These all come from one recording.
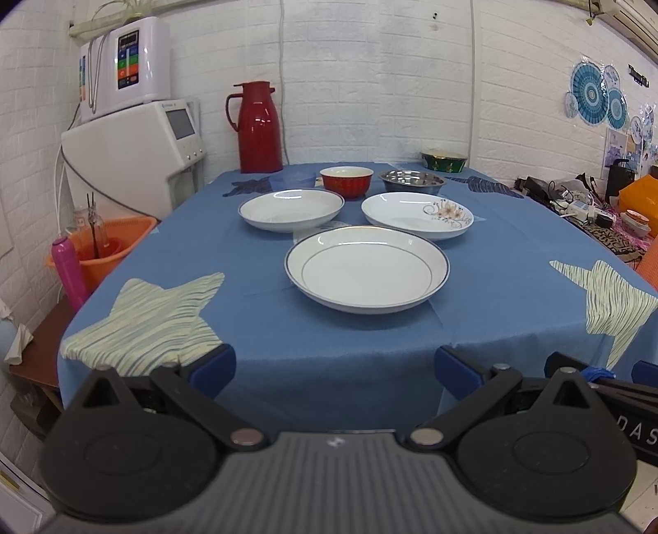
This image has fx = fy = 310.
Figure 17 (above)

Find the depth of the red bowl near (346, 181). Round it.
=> 56 cm.
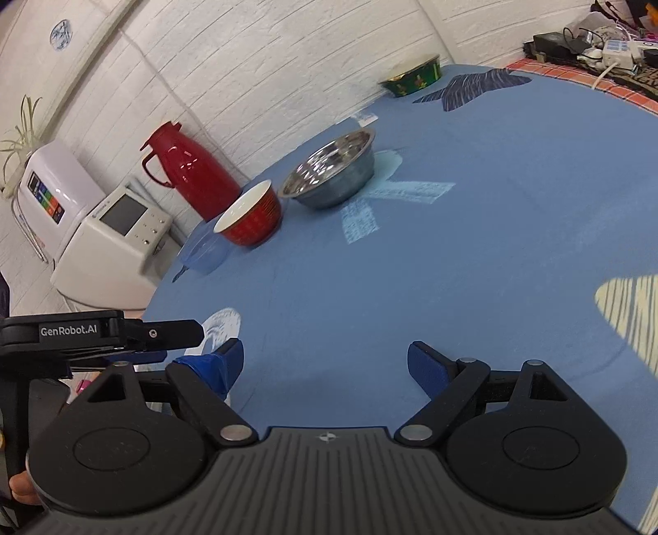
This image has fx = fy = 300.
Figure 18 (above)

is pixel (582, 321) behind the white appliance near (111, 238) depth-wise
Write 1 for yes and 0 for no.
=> 0
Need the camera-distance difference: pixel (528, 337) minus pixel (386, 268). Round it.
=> -10 cm.
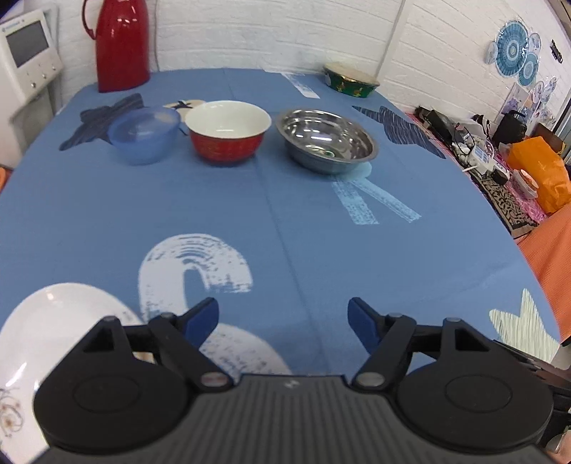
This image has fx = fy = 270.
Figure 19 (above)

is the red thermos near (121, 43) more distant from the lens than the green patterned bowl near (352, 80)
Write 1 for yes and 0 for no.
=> 0
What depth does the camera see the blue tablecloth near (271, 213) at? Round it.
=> 29 cm.
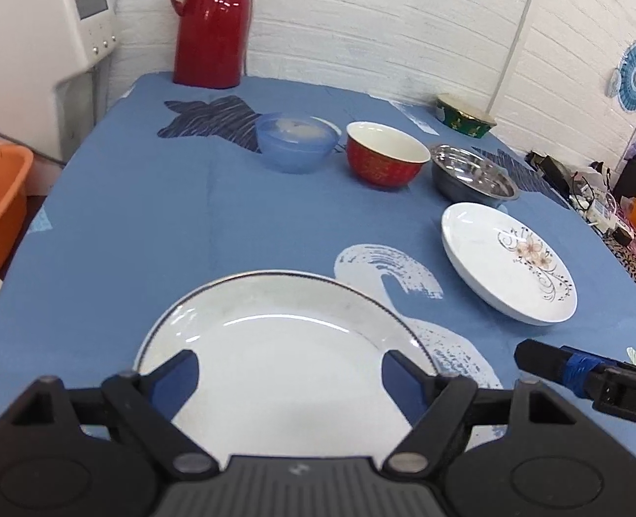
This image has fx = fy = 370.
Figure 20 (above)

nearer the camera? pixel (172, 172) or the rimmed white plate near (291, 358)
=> The rimmed white plate near (291, 358).
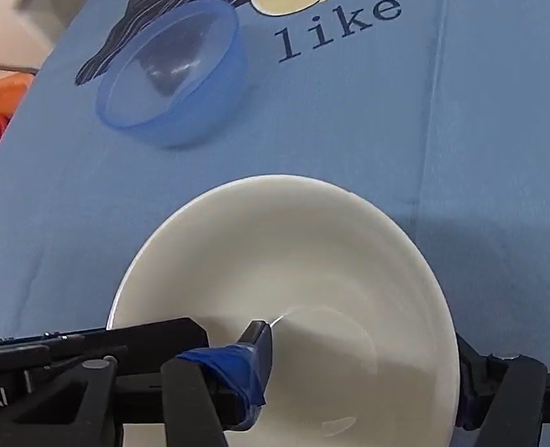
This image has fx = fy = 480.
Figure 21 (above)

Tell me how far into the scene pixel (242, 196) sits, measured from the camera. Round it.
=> 14 cm.
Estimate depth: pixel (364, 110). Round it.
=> 24 cm.
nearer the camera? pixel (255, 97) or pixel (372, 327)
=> Pixel (372, 327).
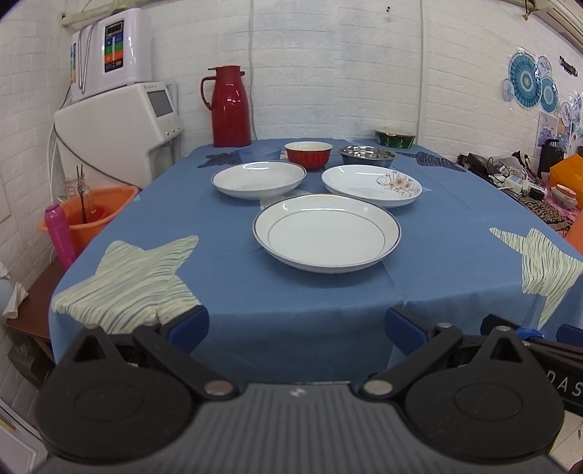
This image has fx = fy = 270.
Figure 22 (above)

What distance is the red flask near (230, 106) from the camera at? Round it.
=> 81 cm.
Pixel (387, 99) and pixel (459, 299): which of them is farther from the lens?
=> Pixel (387, 99).
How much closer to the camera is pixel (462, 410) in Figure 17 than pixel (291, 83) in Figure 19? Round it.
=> 52 cm.
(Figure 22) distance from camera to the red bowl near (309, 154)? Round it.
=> 55 cm.
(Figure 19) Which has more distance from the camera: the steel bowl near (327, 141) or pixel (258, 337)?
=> The steel bowl near (327, 141).
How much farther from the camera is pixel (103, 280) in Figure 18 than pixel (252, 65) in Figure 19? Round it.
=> 13 cm.
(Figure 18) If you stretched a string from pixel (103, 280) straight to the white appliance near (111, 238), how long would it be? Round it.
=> 17 cm.
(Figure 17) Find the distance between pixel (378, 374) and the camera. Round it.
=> 25 cm.
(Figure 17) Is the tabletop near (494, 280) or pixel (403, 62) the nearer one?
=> The tabletop near (494, 280).
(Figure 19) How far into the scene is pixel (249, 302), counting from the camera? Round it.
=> 22 cm.
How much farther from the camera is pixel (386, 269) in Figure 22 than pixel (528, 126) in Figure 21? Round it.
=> 9 cm.
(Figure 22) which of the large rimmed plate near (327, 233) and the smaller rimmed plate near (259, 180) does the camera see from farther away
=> The smaller rimmed plate.
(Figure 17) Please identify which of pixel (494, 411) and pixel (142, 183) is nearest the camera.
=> Pixel (494, 411).
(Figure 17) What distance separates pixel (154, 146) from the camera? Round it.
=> 68 cm.
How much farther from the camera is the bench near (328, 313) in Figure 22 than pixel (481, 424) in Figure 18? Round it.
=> 19 cm.
